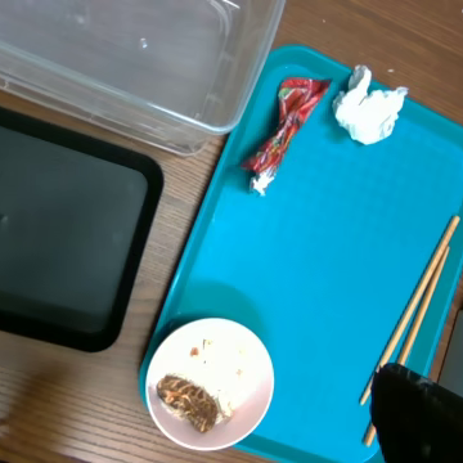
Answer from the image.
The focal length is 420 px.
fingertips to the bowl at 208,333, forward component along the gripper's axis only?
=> About 25.4 centimetres.
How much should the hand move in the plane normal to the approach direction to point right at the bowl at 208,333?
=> Right 3.4 centimetres, down 19.7 centimetres.
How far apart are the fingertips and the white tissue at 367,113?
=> About 41.9 centimetres.
